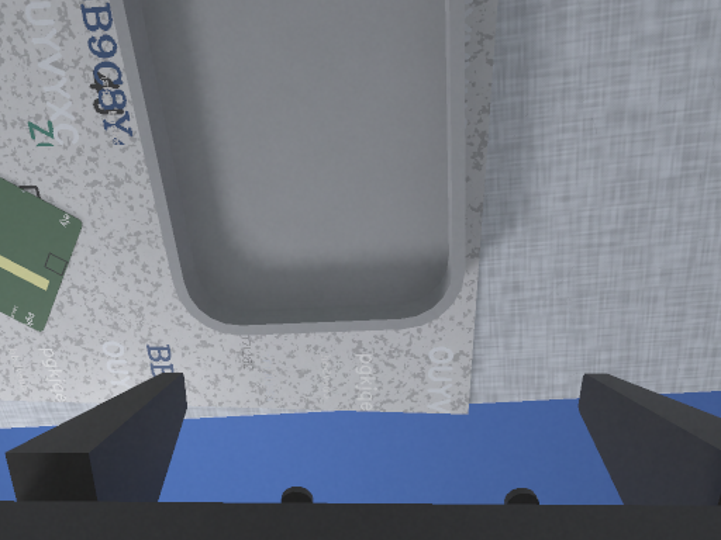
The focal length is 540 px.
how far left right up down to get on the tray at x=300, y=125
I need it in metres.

left 0.032 m / up 0.056 m

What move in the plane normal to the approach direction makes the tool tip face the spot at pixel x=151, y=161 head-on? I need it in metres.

left 0.107 m / up 0.039 m

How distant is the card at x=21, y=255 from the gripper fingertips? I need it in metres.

0.276 m

